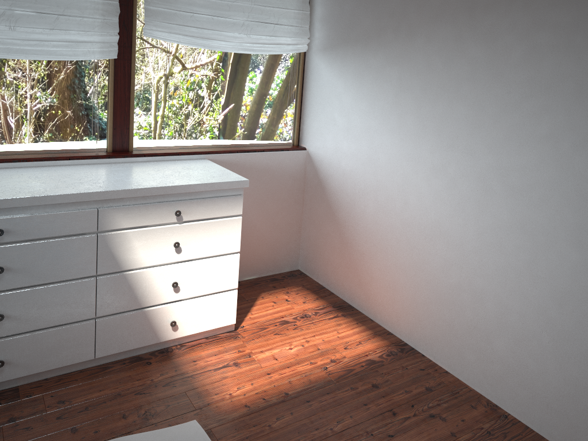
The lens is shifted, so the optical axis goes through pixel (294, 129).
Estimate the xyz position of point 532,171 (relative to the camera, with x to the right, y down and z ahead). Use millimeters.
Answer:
(1045, 186, 2195)

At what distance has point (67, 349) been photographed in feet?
7.59

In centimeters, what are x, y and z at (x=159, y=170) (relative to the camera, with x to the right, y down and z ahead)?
(-74, 23, 277)

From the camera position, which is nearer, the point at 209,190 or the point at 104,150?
the point at 209,190

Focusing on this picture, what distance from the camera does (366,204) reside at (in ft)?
10.2

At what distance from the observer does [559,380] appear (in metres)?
2.11

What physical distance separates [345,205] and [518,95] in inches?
54.7

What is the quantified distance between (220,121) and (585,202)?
7.12 feet

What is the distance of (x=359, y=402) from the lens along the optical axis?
7.56ft

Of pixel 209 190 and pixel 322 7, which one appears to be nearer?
pixel 209 190

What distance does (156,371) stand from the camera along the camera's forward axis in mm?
2422

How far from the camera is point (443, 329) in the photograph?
2620 millimetres

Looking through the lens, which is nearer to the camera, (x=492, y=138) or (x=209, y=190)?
(x=492, y=138)

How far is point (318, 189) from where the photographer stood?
3526 mm

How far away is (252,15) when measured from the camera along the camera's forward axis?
3.28 metres

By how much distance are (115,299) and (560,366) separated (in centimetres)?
201

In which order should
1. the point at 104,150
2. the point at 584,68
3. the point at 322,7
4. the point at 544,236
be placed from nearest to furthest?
the point at 584,68, the point at 544,236, the point at 104,150, the point at 322,7

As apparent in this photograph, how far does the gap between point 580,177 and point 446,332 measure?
1.10 m

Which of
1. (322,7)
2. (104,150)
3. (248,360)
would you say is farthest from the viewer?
(322,7)

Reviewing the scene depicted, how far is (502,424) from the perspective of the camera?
2.23 metres

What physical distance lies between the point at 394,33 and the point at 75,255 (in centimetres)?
203

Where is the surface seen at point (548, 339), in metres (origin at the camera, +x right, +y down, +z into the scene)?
(1.09, 0.90, 2.15)

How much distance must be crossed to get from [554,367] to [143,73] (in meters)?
2.59
